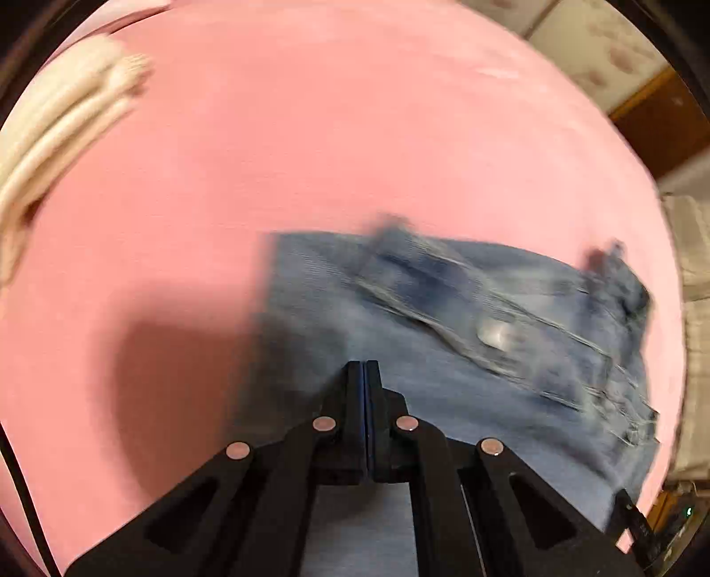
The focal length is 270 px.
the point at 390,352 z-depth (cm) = 12.7
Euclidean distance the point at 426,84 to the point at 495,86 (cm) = 16.3
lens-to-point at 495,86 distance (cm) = 24.0
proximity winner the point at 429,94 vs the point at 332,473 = point at 332,473
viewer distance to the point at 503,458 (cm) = 6.0
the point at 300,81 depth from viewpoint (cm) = 13.9
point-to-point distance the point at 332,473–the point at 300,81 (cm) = 21.3
